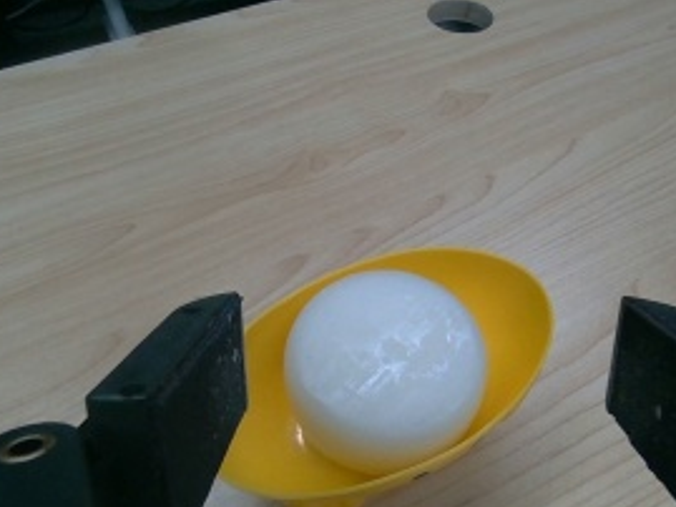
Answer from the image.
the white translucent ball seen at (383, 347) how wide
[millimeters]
Roughly 62 millimeters
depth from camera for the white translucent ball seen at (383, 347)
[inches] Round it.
Roughly 7 inches
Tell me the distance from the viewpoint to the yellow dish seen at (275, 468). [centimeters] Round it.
Roughly 17 centimeters
